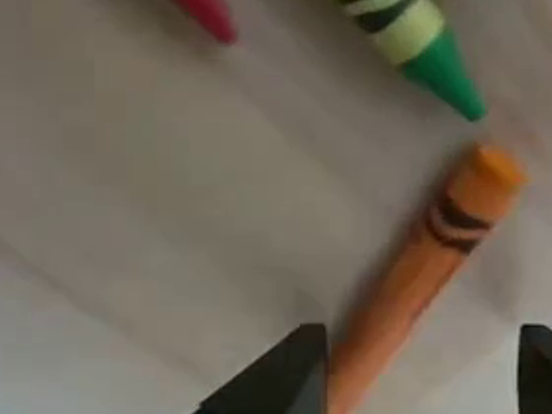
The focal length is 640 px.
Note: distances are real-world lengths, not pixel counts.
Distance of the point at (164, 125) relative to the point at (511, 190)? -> About 5.0 cm.
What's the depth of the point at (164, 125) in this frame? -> About 9.5 cm.
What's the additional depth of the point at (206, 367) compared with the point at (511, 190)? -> About 2.8 cm.
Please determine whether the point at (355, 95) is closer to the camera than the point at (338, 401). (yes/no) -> Yes.
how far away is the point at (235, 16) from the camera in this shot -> About 8.6 cm.
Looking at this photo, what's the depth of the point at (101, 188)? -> About 10.1 cm.
